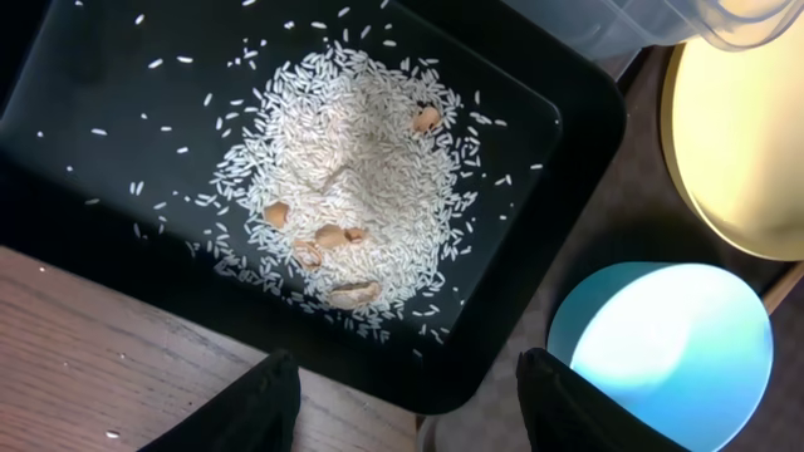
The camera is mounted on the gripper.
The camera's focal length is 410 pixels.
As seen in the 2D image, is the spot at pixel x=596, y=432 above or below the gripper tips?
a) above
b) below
b
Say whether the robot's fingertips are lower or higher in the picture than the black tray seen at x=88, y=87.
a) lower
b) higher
a
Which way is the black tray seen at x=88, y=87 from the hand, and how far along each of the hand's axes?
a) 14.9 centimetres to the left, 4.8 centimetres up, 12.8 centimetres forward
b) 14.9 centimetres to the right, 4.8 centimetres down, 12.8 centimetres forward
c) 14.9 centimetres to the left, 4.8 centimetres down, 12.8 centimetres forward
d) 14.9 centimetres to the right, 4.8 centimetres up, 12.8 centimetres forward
a
